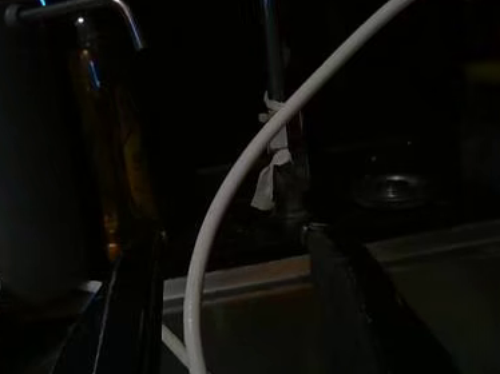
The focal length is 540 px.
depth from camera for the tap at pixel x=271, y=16 approx. 46.0 cm
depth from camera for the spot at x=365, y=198 approx. 54.1 cm
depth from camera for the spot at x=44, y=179 approx. 41.4 cm
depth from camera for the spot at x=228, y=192 approx. 37.6 cm
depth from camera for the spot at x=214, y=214 approx. 36.9 cm
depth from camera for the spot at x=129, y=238 approx. 49.5 cm
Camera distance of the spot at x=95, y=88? approx. 44.3 cm
